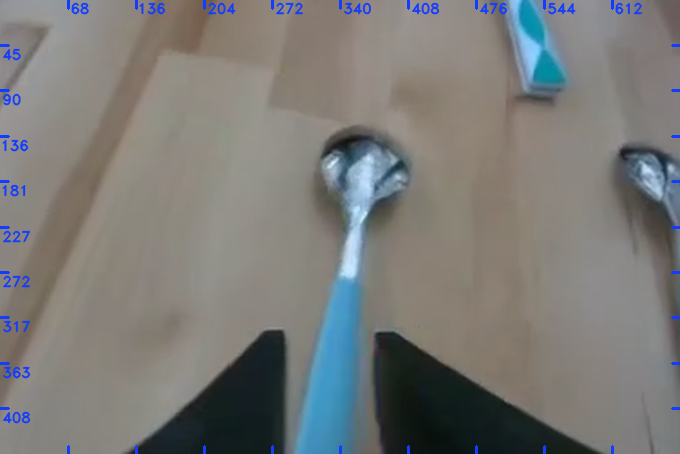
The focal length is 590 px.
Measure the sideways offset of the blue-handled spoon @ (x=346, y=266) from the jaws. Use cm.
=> Right: 1.0 cm.
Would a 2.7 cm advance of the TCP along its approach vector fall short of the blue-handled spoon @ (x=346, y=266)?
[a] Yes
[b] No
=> a
